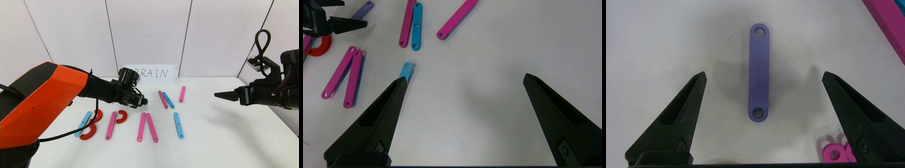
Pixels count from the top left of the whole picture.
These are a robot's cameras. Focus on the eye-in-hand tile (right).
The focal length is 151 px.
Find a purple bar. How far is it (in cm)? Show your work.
Pixel: (759, 72)
Opposite edges: (758, 122), (760, 23)
Span in pixels = √((760 - 758)² + (122 - 23)²) = 99 px
Real span ≈ 8.8 cm
Distance from the camera = focal length × real span / span in pixels = 151 × 8.8 / 99 = 13.4 cm
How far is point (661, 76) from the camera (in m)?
0.137
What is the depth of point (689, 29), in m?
0.139
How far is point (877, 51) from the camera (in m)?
0.144
